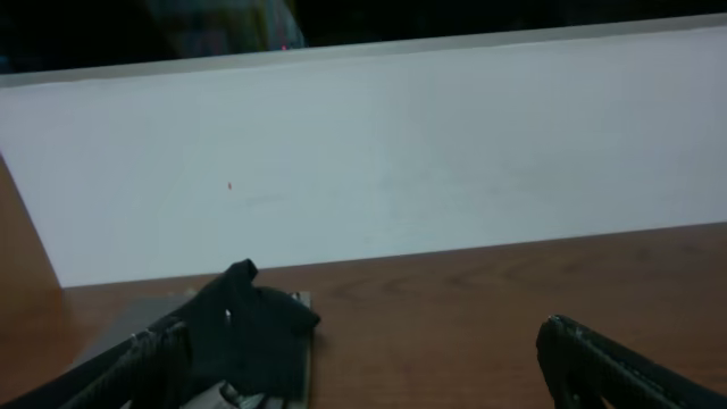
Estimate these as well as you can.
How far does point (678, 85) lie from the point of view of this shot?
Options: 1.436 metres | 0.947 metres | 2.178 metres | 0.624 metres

0.624 metres

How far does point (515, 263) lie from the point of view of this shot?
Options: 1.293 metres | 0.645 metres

0.645 metres

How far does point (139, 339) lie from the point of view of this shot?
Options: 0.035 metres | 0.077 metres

0.077 metres

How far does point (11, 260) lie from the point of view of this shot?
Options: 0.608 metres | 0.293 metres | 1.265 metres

0.608 metres

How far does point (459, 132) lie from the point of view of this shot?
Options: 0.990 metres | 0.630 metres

0.630 metres

